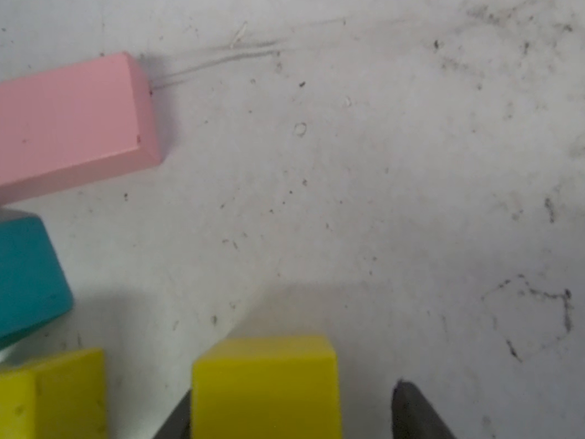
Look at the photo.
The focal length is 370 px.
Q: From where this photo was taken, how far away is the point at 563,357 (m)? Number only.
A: 0.106
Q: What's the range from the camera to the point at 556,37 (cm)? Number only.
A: 12.0
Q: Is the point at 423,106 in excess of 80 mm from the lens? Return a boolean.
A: True
